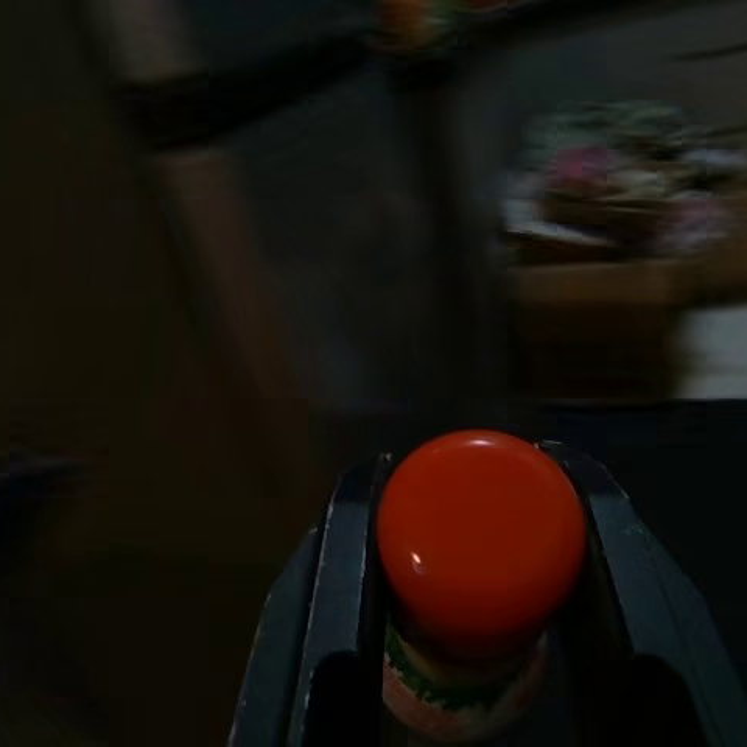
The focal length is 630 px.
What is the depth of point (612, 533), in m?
0.077
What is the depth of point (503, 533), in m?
0.074
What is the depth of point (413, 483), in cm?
8.0
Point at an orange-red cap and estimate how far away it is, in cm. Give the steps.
Location: (481, 533)
Edges: (442, 436), (522, 635)
Apparent span = sqrt((522 - 442)^2 + (635 - 436)^2) = 214 px
Real span ≈ 2.6 cm
Distance = focal length * real span / apparent span = 630 * 2.6 / 214 = 7.7 cm
